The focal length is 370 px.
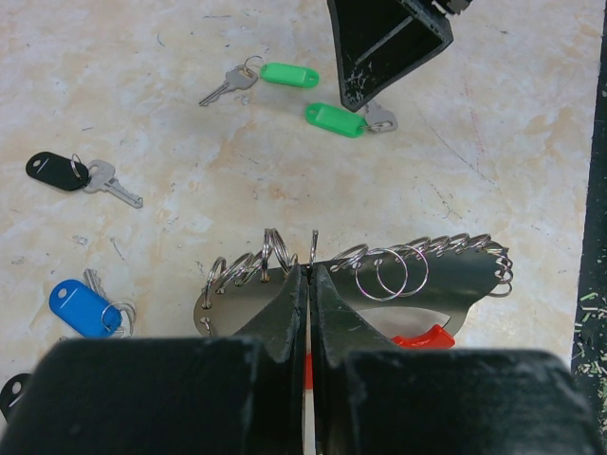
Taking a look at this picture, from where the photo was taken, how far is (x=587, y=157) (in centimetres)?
28.0

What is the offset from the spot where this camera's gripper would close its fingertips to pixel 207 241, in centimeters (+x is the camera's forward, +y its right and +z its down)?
(9.3, -6.7, -1.1)

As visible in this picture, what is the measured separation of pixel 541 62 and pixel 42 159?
40.9cm

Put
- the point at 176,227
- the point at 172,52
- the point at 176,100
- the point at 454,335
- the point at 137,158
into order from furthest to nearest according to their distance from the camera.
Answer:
the point at 172,52, the point at 176,100, the point at 137,158, the point at 176,227, the point at 454,335

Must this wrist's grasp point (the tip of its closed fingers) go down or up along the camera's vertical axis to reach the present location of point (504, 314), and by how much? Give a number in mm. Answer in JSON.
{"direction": "down", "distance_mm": 34}

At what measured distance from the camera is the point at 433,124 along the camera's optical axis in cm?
28.8

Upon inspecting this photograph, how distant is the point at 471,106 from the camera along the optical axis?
297mm

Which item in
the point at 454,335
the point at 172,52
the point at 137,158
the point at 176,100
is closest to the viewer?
the point at 454,335

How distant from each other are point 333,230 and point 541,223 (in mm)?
146

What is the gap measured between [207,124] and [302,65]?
0.096m

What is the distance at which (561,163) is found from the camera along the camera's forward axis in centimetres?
27.7

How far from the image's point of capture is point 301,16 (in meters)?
0.334

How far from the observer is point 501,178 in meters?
0.270

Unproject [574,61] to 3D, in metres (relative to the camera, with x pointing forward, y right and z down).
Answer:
(0.323, 0.234, -0.147)

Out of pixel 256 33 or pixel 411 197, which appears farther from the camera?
pixel 256 33

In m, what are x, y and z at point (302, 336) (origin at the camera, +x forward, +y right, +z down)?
(0.083, -0.001, 0.024)

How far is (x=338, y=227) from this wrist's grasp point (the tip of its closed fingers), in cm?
10.3

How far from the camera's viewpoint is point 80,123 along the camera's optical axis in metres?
0.277

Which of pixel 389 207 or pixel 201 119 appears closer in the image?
pixel 389 207

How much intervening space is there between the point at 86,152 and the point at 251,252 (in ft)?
0.478

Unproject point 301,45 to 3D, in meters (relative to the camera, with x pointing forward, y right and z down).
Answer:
(0.319, -0.006, -0.158)

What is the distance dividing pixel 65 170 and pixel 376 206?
0.709 feet

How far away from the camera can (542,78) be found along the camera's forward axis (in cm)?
31.3

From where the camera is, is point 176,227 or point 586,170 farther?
point 586,170

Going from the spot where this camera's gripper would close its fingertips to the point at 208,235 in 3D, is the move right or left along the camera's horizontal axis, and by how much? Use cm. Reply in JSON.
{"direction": "left", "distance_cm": 6.7}

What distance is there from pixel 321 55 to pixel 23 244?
0.263m

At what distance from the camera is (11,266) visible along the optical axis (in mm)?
230
